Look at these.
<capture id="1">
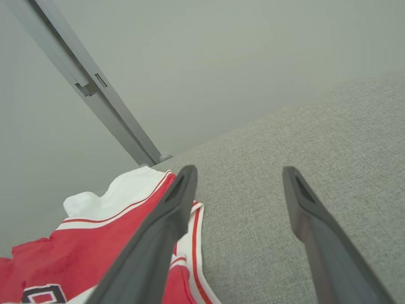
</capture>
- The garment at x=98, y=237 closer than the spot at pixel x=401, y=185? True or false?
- false
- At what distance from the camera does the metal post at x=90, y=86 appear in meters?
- 0.579 meters
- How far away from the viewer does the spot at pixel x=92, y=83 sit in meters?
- 0.576 meters
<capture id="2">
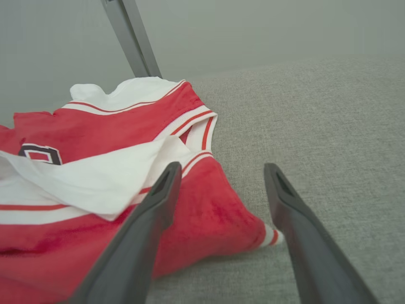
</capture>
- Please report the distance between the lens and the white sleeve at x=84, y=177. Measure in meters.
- 0.141 meters
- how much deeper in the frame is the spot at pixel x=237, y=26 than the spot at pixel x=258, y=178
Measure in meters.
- 0.376 meters
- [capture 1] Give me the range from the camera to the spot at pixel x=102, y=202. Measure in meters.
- 0.334 meters
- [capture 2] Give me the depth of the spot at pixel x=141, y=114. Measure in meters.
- 0.220 meters
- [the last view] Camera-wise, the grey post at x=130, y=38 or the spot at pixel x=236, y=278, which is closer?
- the spot at pixel x=236, y=278
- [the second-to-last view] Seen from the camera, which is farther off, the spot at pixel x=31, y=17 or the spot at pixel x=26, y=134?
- the spot at pixel x=26, y=134
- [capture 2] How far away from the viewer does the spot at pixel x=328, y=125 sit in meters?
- 0.169 meters
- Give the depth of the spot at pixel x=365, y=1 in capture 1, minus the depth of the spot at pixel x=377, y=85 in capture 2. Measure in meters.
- 0.304 meters
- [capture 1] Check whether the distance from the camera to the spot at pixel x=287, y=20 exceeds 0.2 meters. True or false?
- true
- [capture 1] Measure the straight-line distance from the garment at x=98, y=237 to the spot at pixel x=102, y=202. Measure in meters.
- 0.090 meters
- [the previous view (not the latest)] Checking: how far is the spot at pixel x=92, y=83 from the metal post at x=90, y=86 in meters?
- 0.010 meters
